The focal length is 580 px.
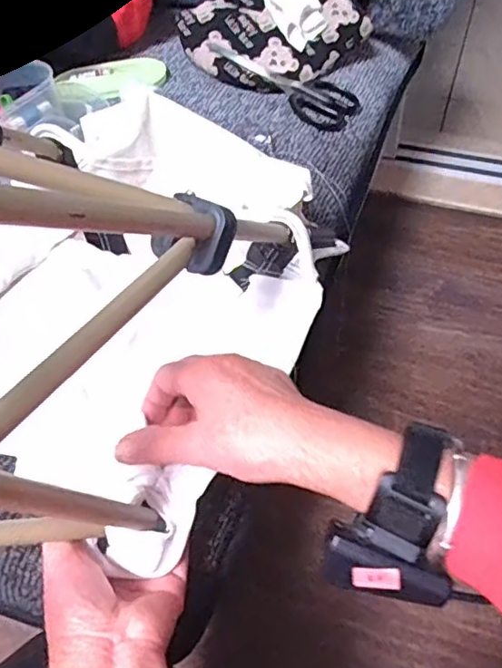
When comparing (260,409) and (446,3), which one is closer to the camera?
(260,409)

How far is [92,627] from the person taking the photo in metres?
0.309

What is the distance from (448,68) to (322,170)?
1.063m

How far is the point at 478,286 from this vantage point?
3.279 ft

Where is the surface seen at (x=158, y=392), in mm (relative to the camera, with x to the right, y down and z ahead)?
(-60, 37, 377)

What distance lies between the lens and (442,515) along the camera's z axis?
0.283 metres

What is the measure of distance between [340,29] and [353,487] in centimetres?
60.7

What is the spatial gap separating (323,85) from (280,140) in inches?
4.36

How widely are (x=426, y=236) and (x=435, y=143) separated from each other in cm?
26.0

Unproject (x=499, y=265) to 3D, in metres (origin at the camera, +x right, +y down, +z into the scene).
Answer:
(0.446, -0.124, 1.016)

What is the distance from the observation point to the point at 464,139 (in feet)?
4.087

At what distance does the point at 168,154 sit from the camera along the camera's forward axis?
0.504 m

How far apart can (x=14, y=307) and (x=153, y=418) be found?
0.182m

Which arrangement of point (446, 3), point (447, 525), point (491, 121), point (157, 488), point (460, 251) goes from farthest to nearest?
1. point (491, 121)
2. point (460, 251)
3. point (446, 3)
4. point (157, 488)
5. point (447, 525)

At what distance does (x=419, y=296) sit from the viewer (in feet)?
3.281

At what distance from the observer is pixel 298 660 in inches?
27.44

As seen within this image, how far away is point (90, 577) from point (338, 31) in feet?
2.151

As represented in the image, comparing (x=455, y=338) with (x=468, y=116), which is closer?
(x=455, y=338)

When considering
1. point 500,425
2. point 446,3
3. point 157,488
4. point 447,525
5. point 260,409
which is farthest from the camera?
point 500,425

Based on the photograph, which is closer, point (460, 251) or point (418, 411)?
point (418, 411)

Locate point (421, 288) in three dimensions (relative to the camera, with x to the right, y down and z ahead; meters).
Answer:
(0.303, -0.081, 1.011)

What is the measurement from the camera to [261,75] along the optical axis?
26.44 inches

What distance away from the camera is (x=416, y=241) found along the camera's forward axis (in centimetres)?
108.3
